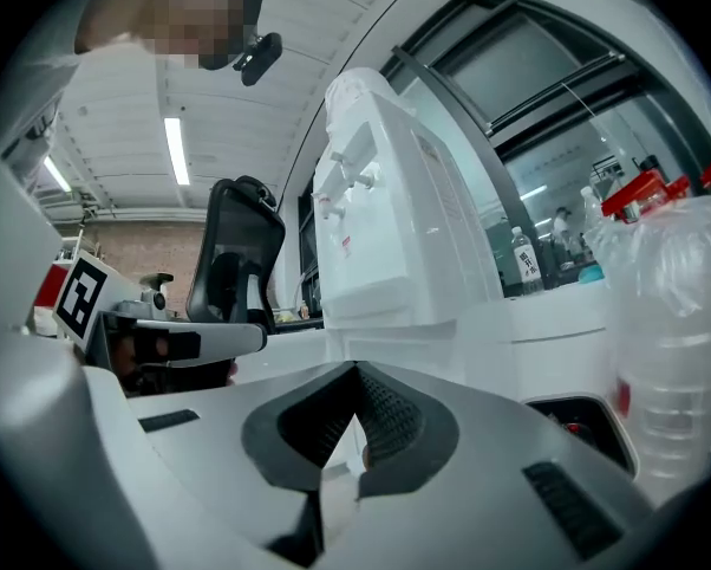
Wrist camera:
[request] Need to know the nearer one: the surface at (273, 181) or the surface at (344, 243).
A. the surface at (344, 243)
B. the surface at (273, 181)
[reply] A
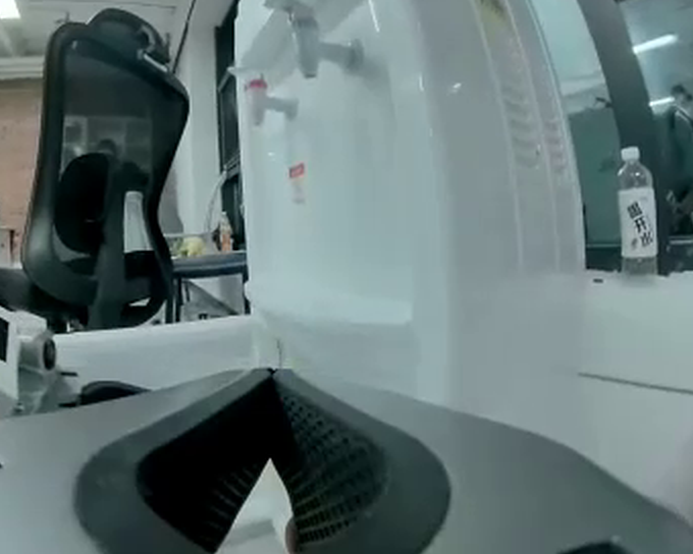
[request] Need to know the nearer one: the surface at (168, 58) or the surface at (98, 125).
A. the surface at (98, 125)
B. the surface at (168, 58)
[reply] A
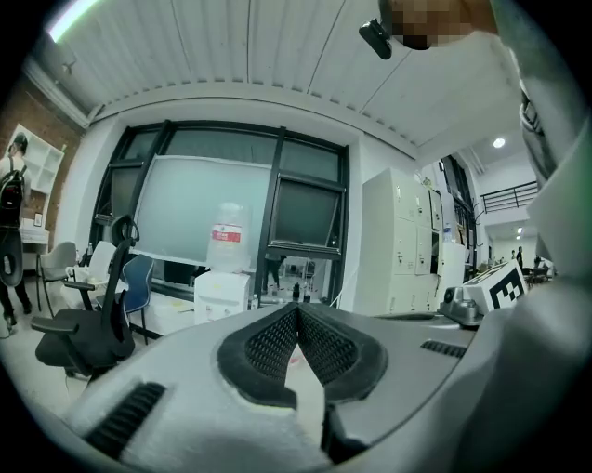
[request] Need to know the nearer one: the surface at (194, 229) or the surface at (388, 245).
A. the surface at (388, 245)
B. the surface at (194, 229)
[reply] A
